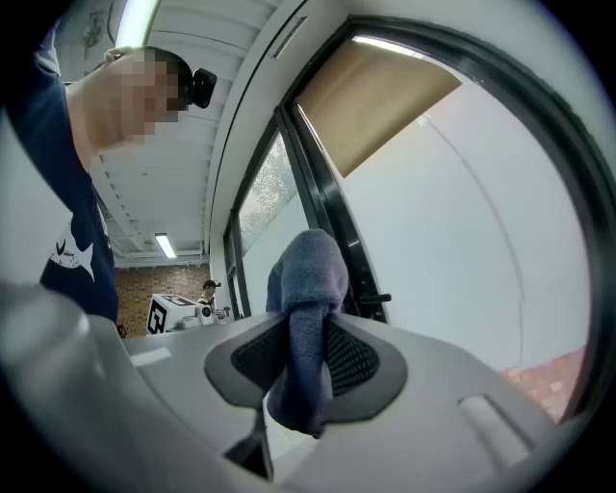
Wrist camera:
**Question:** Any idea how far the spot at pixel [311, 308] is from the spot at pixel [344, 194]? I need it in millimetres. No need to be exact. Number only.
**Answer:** 558

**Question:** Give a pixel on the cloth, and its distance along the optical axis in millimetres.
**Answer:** [308, 318], 85 millimetres

